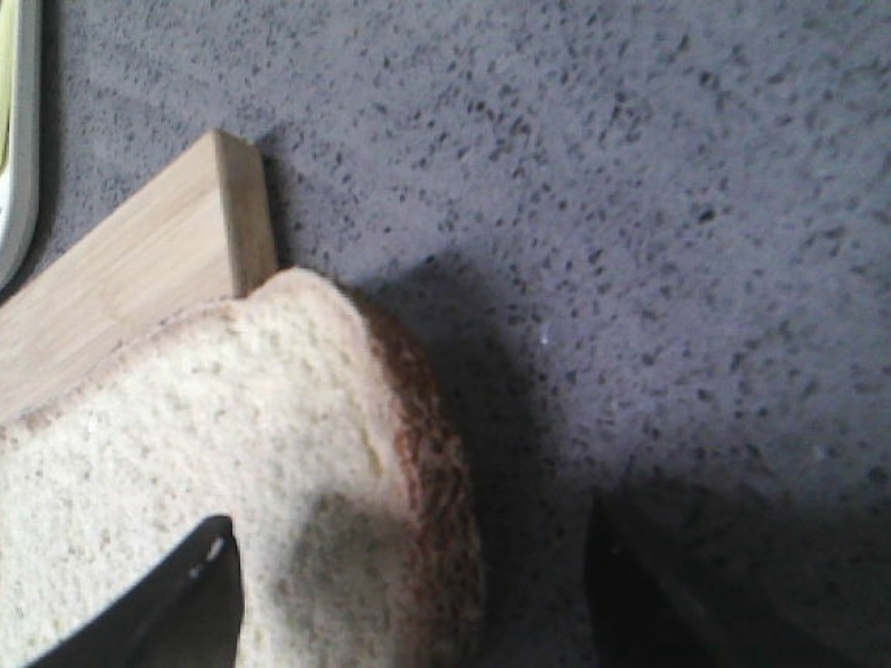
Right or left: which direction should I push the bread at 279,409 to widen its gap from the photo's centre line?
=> left
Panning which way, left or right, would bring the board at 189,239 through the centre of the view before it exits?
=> left
